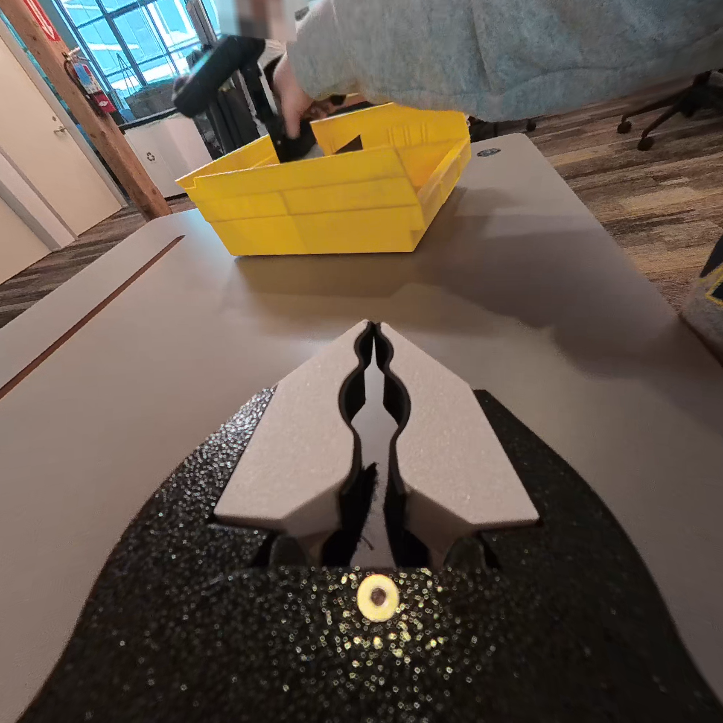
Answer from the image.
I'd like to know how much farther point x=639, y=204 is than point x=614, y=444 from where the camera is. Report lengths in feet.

4.4

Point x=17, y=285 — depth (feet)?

10.3

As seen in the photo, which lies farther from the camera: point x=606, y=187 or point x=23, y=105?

point x=23, y=105

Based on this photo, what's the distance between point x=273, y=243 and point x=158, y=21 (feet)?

19.7

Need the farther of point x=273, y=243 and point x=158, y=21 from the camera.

point x=158, y=21

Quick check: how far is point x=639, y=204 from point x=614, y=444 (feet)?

6.4

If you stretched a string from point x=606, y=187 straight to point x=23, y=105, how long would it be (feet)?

17.2

